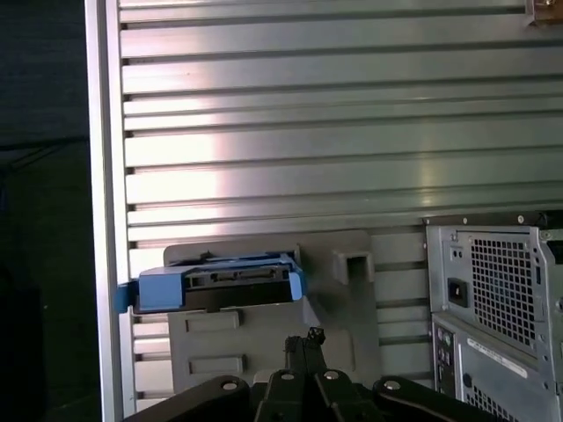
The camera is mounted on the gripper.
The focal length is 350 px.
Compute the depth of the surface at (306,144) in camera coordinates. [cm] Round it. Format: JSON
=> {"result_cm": 38}
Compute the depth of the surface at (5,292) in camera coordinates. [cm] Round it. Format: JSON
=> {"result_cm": 117}
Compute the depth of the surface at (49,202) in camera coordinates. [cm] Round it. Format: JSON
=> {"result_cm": 118}
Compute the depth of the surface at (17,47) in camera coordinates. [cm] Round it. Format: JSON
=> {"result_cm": 120}
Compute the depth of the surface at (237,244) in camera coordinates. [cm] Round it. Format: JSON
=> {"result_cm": 37}
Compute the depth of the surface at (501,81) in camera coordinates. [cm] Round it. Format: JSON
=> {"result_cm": 38}
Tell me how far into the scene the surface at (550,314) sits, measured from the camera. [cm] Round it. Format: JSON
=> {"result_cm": 20}
